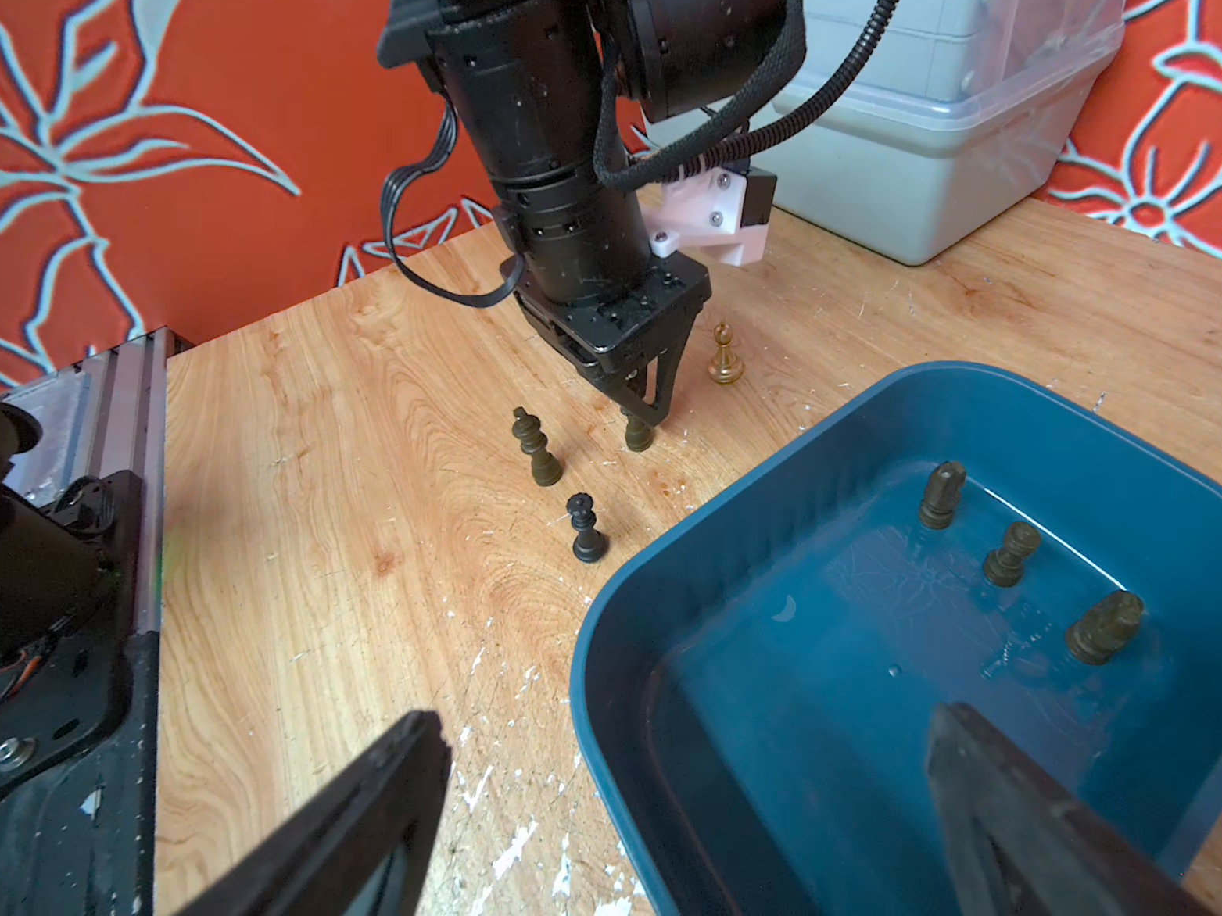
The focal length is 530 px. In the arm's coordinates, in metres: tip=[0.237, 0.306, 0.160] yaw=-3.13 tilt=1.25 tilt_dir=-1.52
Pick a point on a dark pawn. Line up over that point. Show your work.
Dark pawn: at (589, 546)
Spot straight below the gripper: (727, 870)
Gap right in the picture ≈ -0.069 m
Gap up in the picture ≈ 0.134 m
Picture right, in the arm's axes = (cos(yaw), sin(yaw)) = (cos(-3.13), sin(-3.13)) = (-1.000, -0.012)
Picture up, in the arm's axes = (-sin(yaw), cos(yaw)) = (0.012, -1.000)
Move = gap right × picture right + gap up × picture up = -0.069 × (-1.000, -0.012) + 0.134 × (0.012, -1.000) = (0.071, -0.133) m
Goal = tip + move = (0.237, 0.306) + (0.071, -0.133) = (0.308, 0.173) m
Length of the move = √(0.071² + (-0.133)²) = 0.151 m
Lined up before the move (within 0.02 m)? 0.151 ≥ 0.02, so no
